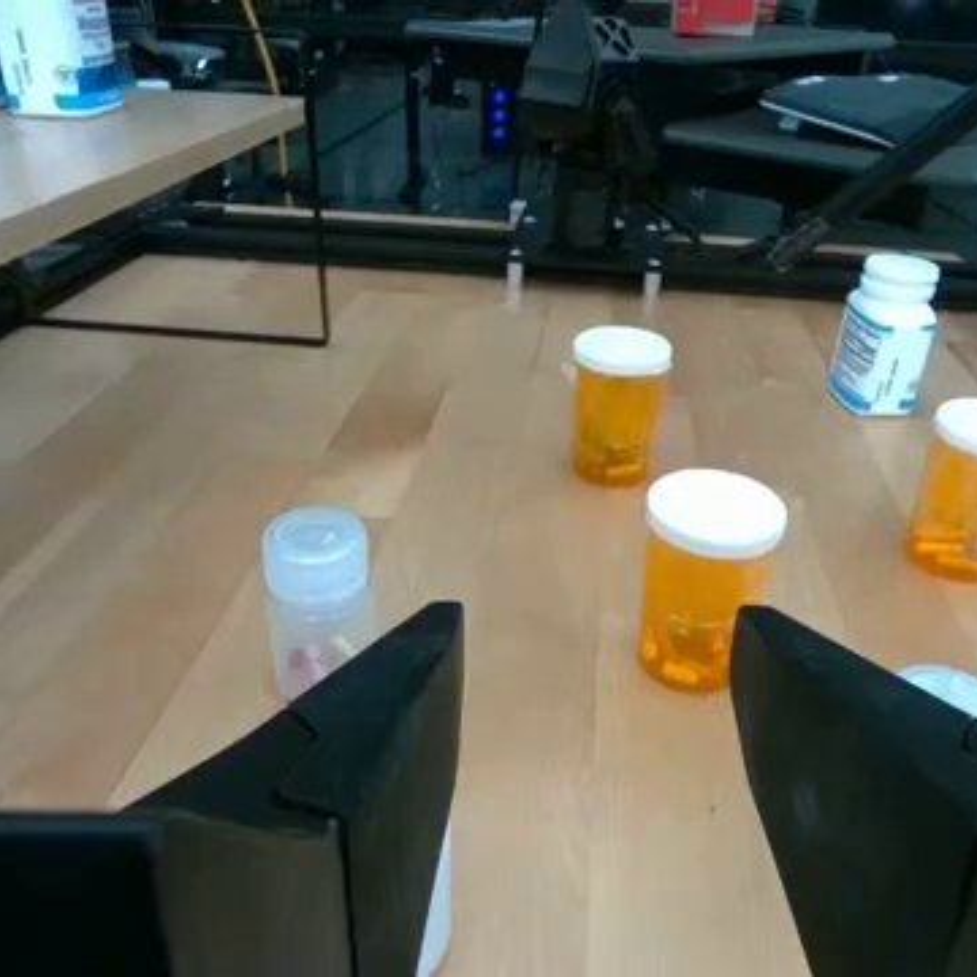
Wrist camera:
Operator: Would the white bottle at x=886, y=321 go between two walls 2.8 cm apart?
Options: Yes | No
Robot: No
Operator: How much distance separates the camera from the white bottle at x=886, y=321?
Options: 48.5 cm | 103.1 cm
Robot: 48.5 cm
Operator: What's the physical length of the white bottle at x=886, y=321?
Options: 9.0 cm | 18.4 cm
Robot: 9.0 cm
